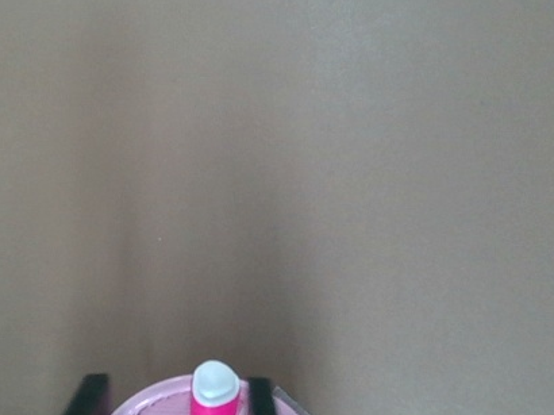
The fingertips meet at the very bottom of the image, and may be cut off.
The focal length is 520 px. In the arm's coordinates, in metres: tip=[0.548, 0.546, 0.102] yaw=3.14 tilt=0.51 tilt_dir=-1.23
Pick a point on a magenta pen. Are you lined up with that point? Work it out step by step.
Magenta pen: at (215, 381)
Spot straight below the gripper: (184, 406)
Gap right in the image ≈ 0.013 m
Gap up in the image ≈ 0.007 m
Image right, in the arm's axes = (cos(yaw), sin(yaw)) = (cos(3.14), sin(3.14)) = (-1.000, 0.002)
Image up, in the arm's axes = (-sin(yaw), cos(yaw)) = (-0.002, -1.000)
Move = gap right × image right + gap up × image up = 0.013 × (-1.000, 0.002) + 0.007 × (-0.002, -1.000) = (-0.013, -0.007) m
Goal = tip + move = (0.548, 0.546) + (-0.013, -0.007) = (0.535, 0.539) m
Length of the move = √((-0.013)² + (-0.007)²) = 0.015 m
Lined up (within 0.02 m)? 0.015 < 0.02, so yes
